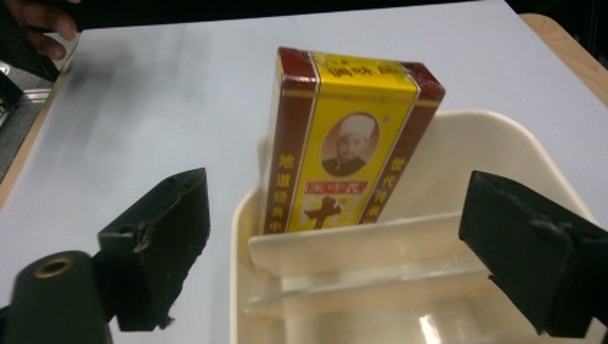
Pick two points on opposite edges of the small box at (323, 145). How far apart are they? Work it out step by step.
True size ≈ 5.8 cm
Edge pixels: (268, 139), (411, 156)
Apparent size = √((411 − 268)² + (156 − 139)²) = 144 px
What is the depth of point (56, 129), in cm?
26.6
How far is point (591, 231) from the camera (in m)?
0.063
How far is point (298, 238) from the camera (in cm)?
14.4
